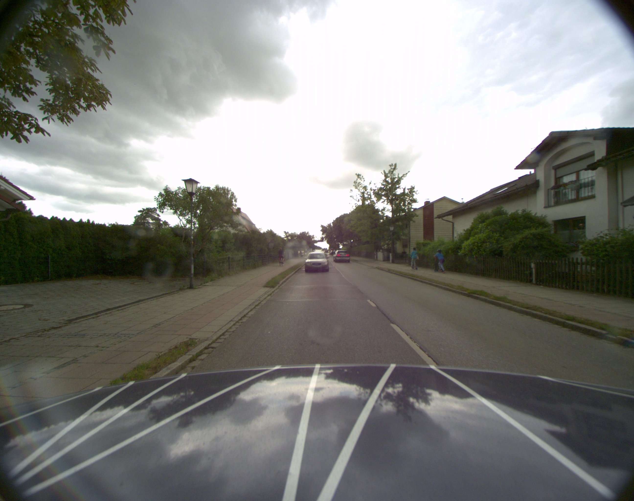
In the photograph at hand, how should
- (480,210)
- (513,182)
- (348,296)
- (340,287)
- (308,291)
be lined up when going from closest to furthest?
(348,296) < (308,291) < (340,287) < (480,210) < (513,182)

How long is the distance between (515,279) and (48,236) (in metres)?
19.5

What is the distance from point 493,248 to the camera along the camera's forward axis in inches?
412

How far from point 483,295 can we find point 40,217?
1753cm

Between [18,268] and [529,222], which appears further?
[529,222]

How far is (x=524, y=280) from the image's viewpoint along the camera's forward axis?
28.0 feet

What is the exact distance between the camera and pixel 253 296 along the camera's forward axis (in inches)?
322

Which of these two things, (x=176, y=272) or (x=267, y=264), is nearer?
(x=176, y=272)

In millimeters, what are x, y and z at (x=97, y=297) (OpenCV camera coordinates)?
(-7106, 1440, 7168)

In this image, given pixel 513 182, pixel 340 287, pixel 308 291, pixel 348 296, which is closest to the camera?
pixel 348 296

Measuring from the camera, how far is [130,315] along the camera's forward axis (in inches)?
220

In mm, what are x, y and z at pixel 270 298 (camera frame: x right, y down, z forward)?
(-1719, 1620, 7959)

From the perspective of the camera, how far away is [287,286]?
10650 millimetres

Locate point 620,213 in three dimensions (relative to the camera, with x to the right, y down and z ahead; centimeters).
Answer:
(1227, -161, 904)

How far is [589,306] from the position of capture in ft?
18.6

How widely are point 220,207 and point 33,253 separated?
7.27 meters

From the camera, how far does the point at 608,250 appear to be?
6033mm

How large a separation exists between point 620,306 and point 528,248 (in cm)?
355

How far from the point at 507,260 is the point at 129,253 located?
17.8m

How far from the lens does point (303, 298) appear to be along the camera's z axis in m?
7.77

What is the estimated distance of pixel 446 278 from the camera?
11.6m

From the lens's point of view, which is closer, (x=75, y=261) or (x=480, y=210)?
(x=75, y=261)

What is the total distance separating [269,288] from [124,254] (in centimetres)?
836
